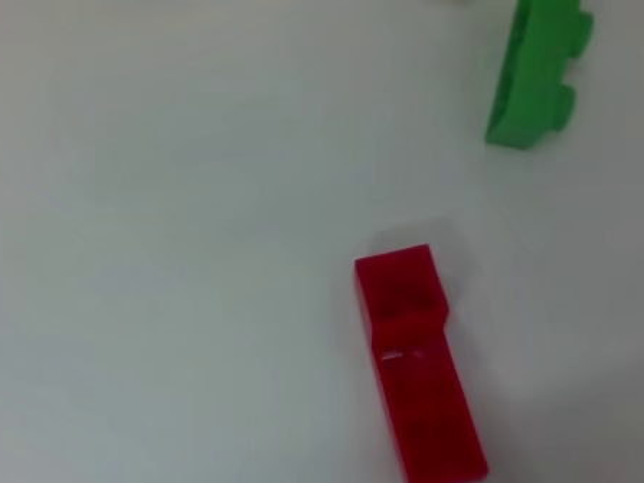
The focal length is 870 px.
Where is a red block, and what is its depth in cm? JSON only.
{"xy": [404, 302], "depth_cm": 17.9}
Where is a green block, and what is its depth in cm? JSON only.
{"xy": [551, 29], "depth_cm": 17.5}
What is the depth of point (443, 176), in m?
0.191
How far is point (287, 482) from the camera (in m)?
0.189
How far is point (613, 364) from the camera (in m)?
0.185
